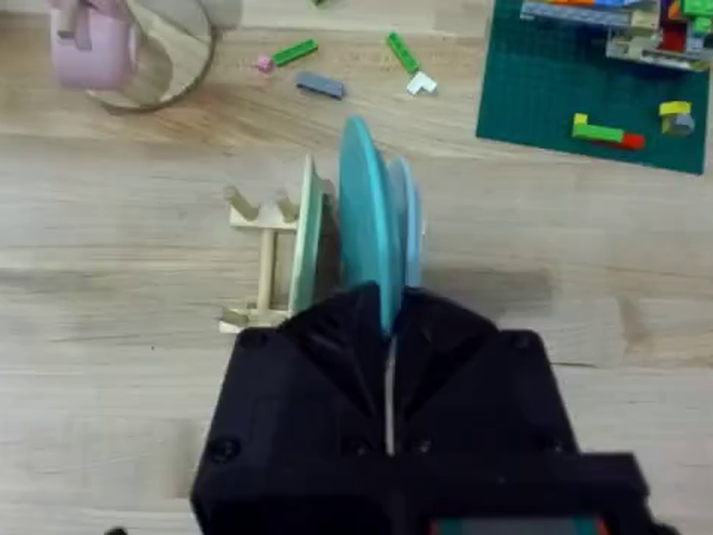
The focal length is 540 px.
how far between the point at (55, 394) and the point at (400, 52)
(in centimeters) A rough figure will do. 32
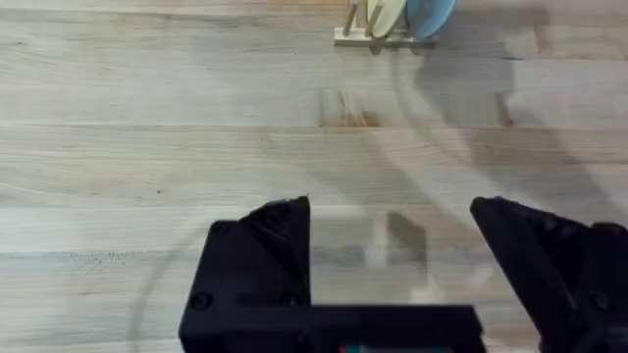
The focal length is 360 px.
how far between the point at (148, 333) and the point at (175, 177)
(in centimeters) A rough figure will do. 16
